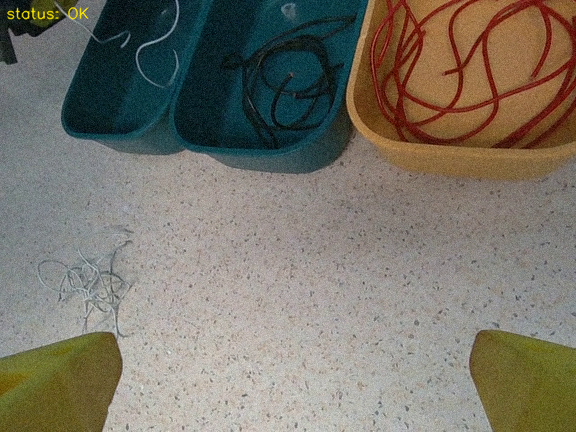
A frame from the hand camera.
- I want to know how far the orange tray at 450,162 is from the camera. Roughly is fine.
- 228 millimeters
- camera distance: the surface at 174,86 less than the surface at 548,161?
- No
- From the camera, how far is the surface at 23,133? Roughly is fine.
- 535 millimeters
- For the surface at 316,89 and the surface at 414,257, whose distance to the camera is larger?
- The surface at 316,89
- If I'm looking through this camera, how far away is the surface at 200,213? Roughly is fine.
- 356 millimeters
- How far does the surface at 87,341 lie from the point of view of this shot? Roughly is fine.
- 84 millimeters
